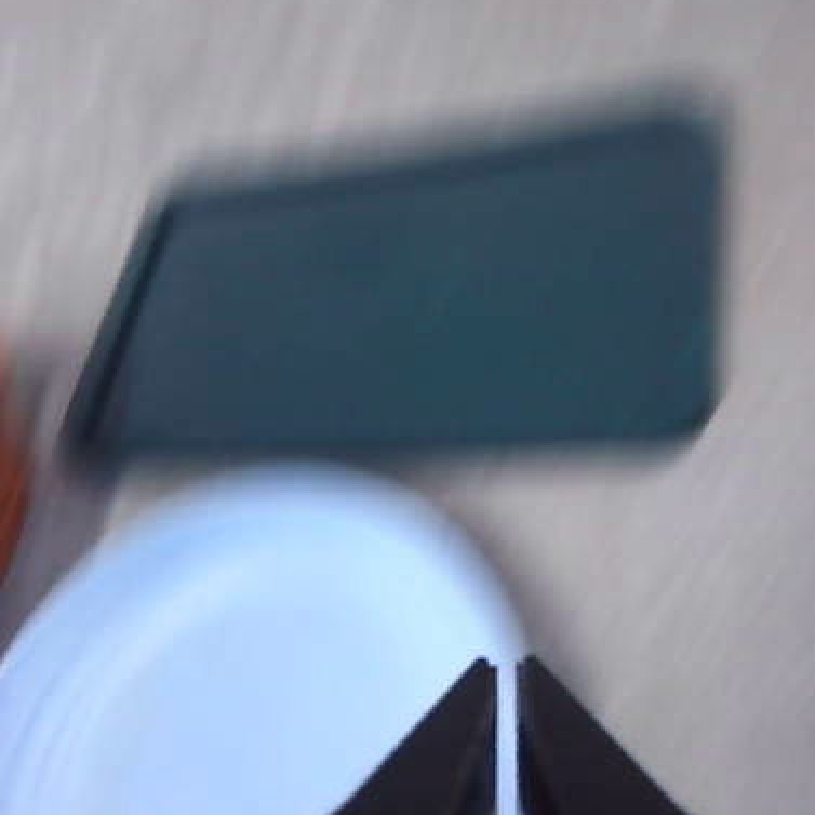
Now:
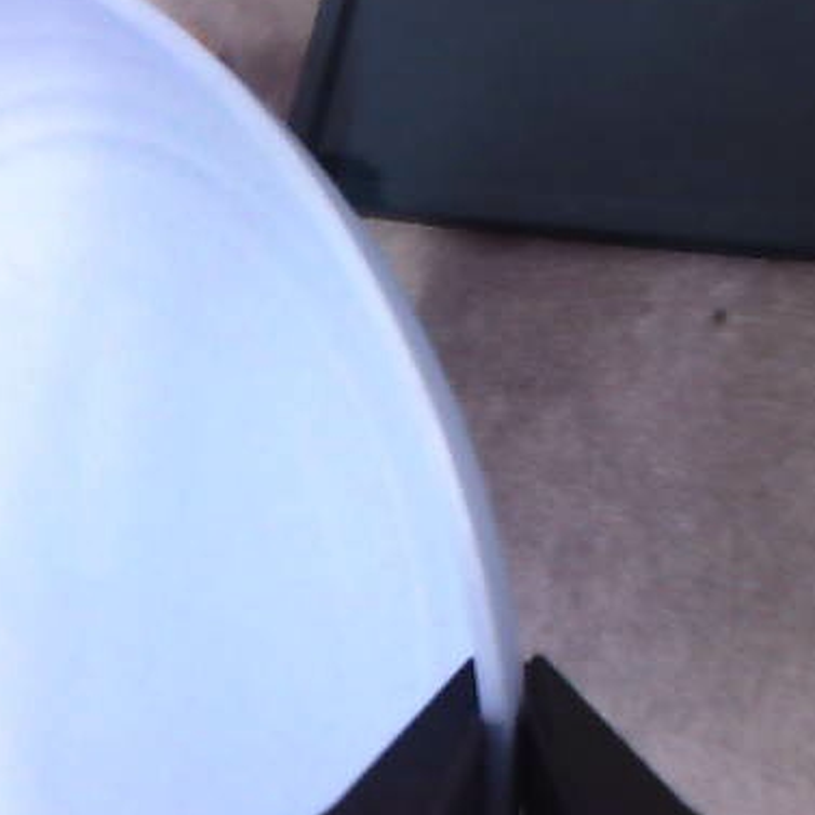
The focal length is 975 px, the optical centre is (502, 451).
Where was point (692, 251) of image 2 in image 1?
[430, 463]
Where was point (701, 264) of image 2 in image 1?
[439, 473]
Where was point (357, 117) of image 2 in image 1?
[137, 394]
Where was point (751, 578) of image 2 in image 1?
hidden
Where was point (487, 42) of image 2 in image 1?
[252, 325]
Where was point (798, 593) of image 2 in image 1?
hidden
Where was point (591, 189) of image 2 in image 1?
[343, 424]
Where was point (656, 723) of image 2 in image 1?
out of view
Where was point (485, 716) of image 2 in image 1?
on the gripper
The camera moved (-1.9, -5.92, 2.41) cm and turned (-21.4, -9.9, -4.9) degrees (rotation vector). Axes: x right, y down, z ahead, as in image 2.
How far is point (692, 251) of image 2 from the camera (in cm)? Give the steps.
Same point in image 1: (430, 463)
Lens distortion: small
With the camera's turn undone = (430, 463) rotated by (21.4, 9.9, 4.9) degrees = (617, 82)
Disparity in y = 82 - 251 = -169 px
Pixels from centre = 82 - 451 = -369 px
Depth = (focal length · move down - pixels from centre · move ahead) / disparity = (975 · (-5.92) - (-369) · 2.41) / (-169) = (-5772 - (-889.29)) / (-169) = -4882.71 / (-169) = 28.9 cm
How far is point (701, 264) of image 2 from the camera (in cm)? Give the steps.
Same point in image 1: (439, 473)
Lens distortion: small
With the camera's turn undone = (439, 473) rotated by (21.4, 9.9, 4.9) degrees = (626, 94)
Disparity in y = 94 - 264 = -170 px
Pixels from centre = 94 - 451 = -357 px
Depth = (focal length · move down - pixels from centre · move ahead) / disparity = (975 · (-5.92) - (-357) · 2.41) / (-170) = (-5772 - (-860.37)) / (-170) = -4911.63 / (-170) = 28.9 cm
